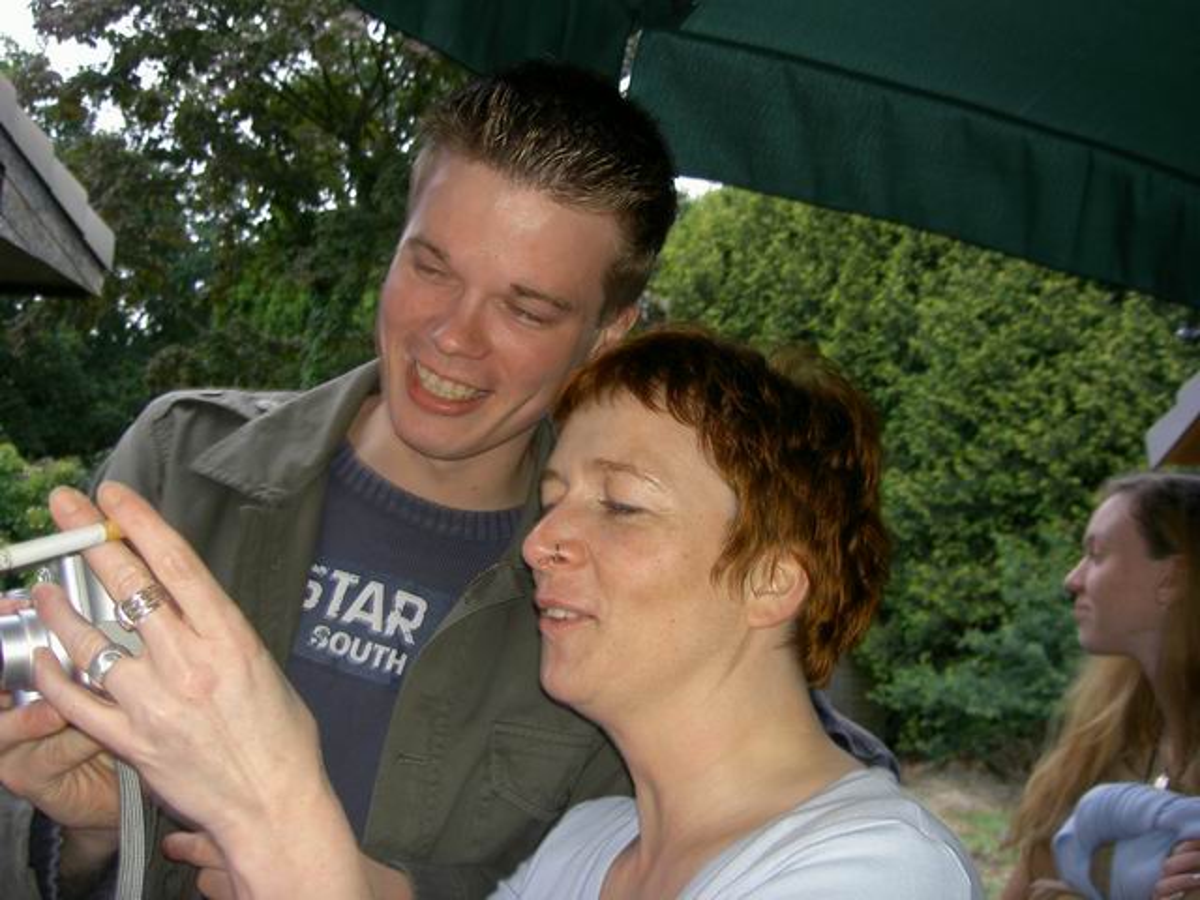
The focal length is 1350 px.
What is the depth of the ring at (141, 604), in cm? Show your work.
Edge pixels: (118, 624), (161, 587)
Physical size ≈ 2.4 cm
Size in pixels = √((161 − 118)² + (624 − 587)²) = 57 px
Distance = focal length × physical size / size in pixels = 1350 × 2.4 / 57 = 56.8 cm
